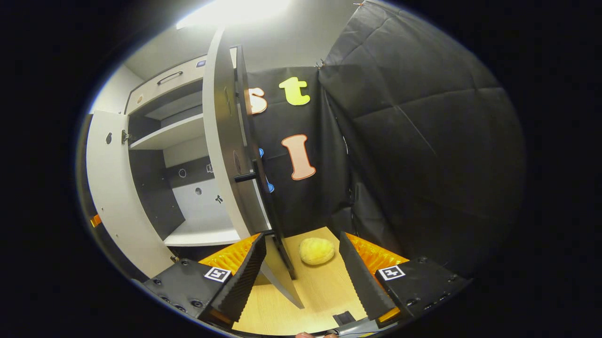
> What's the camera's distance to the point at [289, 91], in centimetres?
84.3 centimetres
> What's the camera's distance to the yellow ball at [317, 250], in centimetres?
58.1 centimetres
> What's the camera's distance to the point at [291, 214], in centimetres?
90.3 centimetres
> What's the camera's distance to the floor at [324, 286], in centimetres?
45.0 centimetres
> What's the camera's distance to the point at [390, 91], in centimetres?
40.0 centimetres
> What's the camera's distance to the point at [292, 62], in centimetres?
85.5 centimetres
